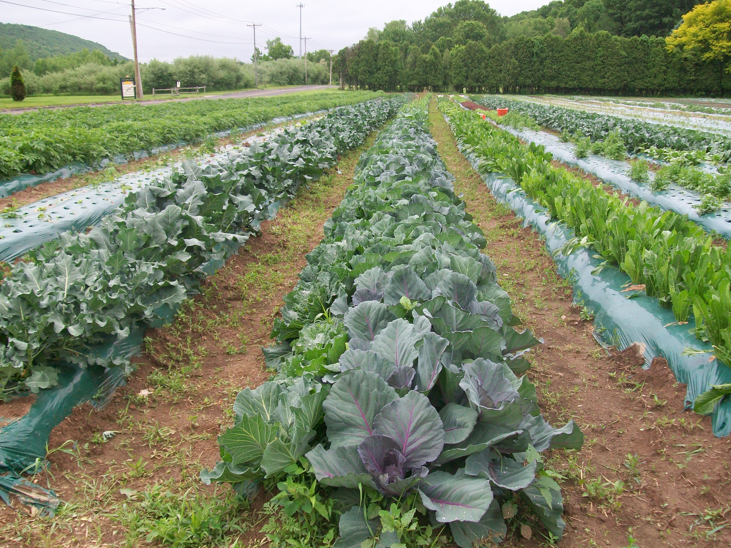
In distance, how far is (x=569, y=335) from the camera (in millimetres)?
3982

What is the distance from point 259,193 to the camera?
5.85 metres

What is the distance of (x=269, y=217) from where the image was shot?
6572 mm

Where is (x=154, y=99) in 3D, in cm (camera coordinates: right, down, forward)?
(-1780, -1476, 3692)

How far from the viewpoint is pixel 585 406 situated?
3.09m

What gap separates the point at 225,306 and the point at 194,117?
12503mm

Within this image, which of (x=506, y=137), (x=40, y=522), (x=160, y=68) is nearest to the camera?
(x=40, y=522)

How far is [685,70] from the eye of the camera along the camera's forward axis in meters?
45.7

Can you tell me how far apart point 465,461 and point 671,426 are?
163 centimetres

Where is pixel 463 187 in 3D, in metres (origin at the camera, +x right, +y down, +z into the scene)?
(2.11, -1.86, 9.51)

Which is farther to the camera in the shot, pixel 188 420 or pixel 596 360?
pixel 596 360

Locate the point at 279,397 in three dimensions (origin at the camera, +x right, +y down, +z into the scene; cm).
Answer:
(-43, 62, 220)

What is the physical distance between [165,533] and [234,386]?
1.40 meters

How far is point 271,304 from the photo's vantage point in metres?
4.72

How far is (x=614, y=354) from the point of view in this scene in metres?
3.54

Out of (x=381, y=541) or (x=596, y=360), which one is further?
(x=596, y=360)

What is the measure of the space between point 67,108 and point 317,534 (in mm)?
23849

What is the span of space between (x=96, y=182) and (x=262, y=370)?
576 cm

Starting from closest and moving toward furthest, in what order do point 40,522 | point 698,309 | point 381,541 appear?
point 381,541
point 40,522
point 698,309

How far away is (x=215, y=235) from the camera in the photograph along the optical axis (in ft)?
14.6

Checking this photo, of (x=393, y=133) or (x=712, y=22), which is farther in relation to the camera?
(x=712, y=22)

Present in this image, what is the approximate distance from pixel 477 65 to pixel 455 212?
5500cm

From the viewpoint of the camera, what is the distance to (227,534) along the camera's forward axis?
2045 mm
